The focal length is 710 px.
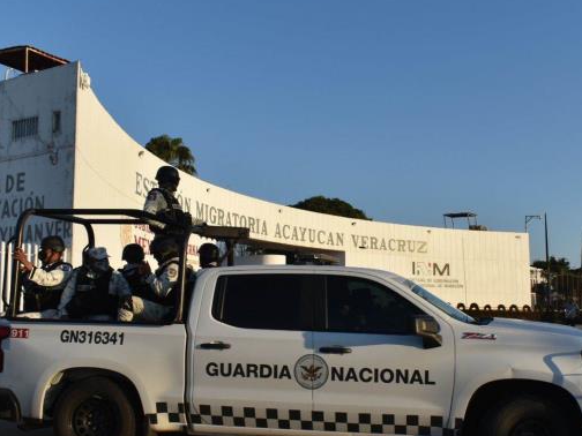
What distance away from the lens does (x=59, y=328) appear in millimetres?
6432

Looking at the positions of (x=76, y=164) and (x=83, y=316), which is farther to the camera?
(x=76, y=164)

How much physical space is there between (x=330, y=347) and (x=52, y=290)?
10.5 feet

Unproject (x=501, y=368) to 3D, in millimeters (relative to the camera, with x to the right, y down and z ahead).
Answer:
(1664, 1190, 5552)

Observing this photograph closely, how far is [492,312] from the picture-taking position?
2499 cm

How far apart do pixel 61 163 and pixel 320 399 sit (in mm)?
14287

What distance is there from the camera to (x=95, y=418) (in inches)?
251

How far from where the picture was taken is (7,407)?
21.2 ft

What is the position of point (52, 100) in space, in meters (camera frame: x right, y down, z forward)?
(-6.22, -3.05, 18.95)

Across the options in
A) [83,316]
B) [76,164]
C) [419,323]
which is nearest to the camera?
[419,323]

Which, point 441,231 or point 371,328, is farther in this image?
point 441,231

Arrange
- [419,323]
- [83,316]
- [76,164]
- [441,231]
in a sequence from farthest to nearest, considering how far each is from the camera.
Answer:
[441,231] > [76,164] > [83,316] > [419,323]

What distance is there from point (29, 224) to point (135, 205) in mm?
3166

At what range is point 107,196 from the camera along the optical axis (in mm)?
19313

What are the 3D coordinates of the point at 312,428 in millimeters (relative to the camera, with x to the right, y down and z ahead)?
(177, 1742, 5831)

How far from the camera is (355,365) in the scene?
577 cm

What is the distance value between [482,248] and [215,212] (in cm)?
2199

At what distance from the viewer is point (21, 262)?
671 cm

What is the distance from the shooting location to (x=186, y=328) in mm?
6203

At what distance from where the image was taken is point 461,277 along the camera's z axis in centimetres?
4211

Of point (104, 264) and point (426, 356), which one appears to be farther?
point (104, 264)

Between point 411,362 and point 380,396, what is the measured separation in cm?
37

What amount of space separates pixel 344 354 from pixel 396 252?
3424 centimetres
